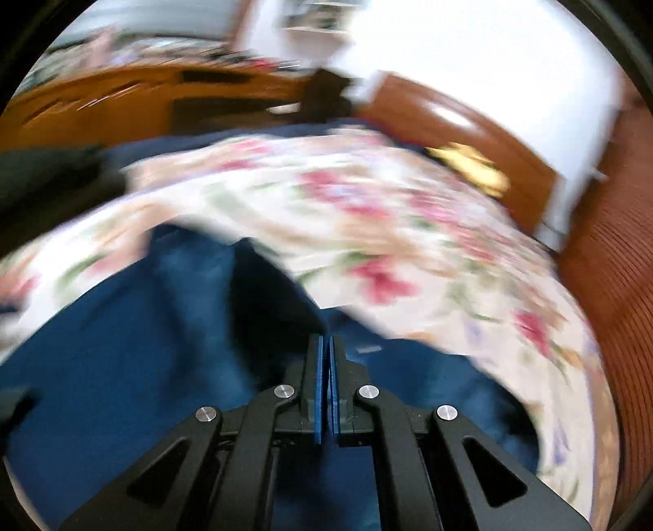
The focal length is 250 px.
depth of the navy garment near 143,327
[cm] 18.4
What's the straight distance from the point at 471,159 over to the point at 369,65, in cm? 99.5
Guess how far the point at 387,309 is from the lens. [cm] 32.6
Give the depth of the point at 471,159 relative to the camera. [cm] 113.3
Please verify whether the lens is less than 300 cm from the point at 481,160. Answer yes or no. Yes
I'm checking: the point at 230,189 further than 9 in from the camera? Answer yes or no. Yes
